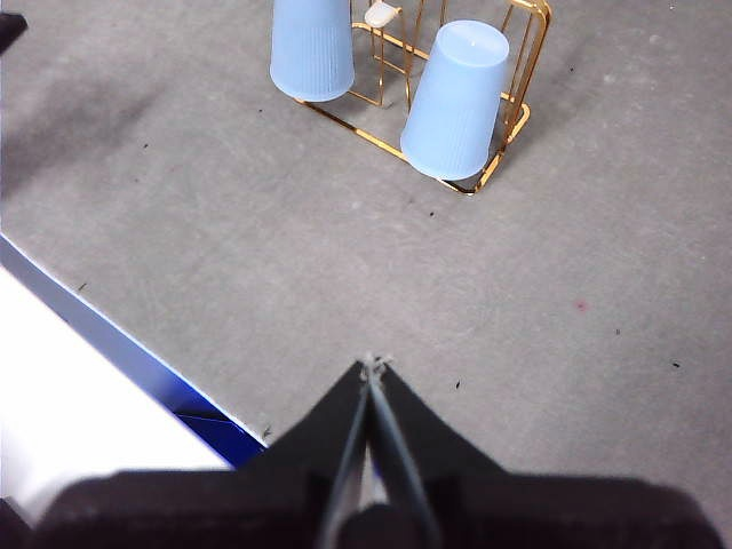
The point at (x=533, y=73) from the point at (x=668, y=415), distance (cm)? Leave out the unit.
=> 36.5
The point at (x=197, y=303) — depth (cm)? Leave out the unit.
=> 46.0
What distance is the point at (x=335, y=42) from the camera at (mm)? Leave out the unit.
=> 445
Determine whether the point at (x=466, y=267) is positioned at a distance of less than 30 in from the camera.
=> yes
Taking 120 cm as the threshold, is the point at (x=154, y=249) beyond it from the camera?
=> no
